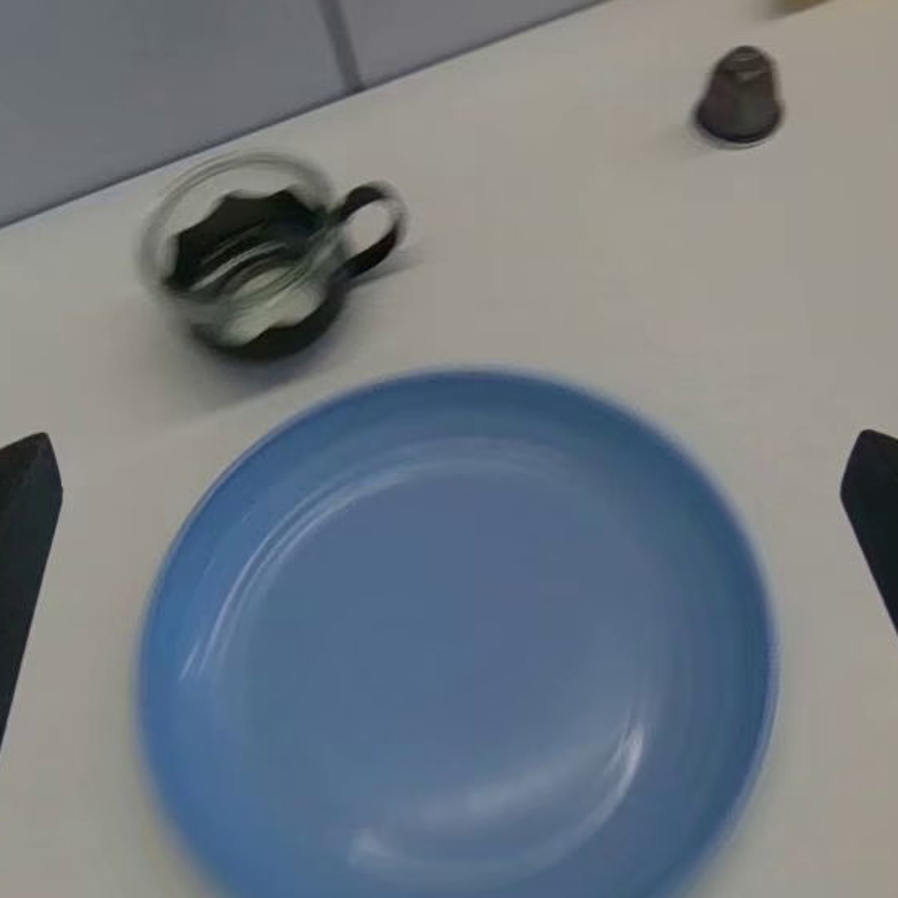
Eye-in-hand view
The capsule @ 738,96 measures 3 centimetres across.
Along the camera's viewing axis, the capsule @ 738,96 is 41 centimetres out.
